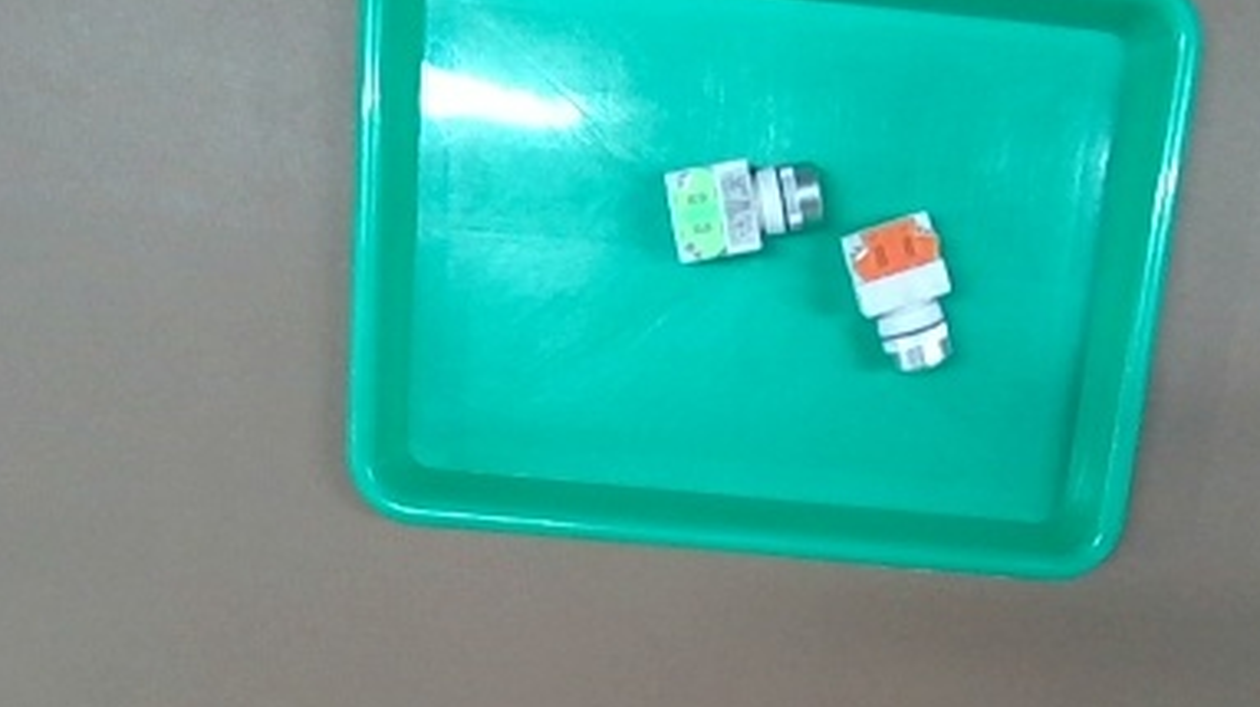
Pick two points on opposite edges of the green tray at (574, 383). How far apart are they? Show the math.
Real span ~ 33.4 cm
Edge pixels: (361, 202), (1159, 284)
Span in the image = sqrt((1159 - 361)**2 + (284 - 202)**2) = 802 px
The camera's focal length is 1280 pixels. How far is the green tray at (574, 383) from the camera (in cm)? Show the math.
Depth = focal length * real span / span in the image = 1280 * 33.4 / 802 = 53.3 cm
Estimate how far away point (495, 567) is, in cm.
58.2
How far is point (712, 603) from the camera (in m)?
0.588
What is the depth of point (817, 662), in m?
0.595
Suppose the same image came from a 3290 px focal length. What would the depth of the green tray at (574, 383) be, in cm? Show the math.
Depth = focal length * real span / span in the image = 3290 * 33.4 / 802 = 137.0 cm
